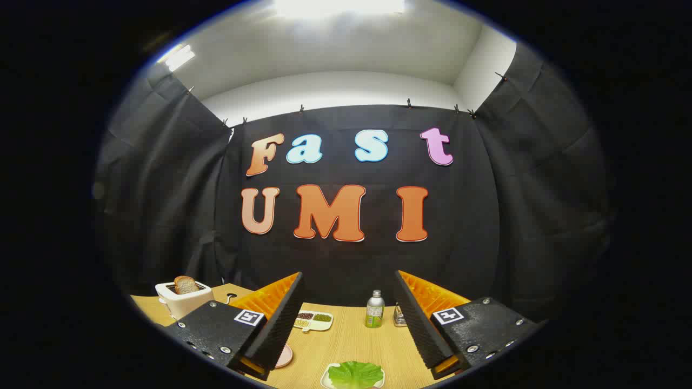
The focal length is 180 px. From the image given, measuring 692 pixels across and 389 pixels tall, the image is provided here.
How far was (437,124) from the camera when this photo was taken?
1.009m

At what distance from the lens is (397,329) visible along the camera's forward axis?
1.504ft

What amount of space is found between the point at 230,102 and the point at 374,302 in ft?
8.362

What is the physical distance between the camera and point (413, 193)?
880 mm

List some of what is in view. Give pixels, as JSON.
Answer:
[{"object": "leafy greens", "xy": [354, 373]}]

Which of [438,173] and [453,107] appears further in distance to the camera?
[453,107]

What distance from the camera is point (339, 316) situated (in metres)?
0.594

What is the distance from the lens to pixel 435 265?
769 mm

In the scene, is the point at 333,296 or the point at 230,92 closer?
the point at 333,296

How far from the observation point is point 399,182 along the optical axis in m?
0.908

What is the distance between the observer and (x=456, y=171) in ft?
2.922

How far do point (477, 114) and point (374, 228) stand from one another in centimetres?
126.3

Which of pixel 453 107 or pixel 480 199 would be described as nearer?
pixel 480 199

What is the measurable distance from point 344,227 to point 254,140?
102.8 cm

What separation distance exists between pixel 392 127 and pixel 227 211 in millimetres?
1292

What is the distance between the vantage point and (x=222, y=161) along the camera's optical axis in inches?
44.54

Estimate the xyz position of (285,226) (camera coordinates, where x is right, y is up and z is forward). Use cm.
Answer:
(-36.3, -16.0, 92.9)

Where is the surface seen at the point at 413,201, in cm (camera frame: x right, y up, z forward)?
(32.1, 0.2, 87.0)
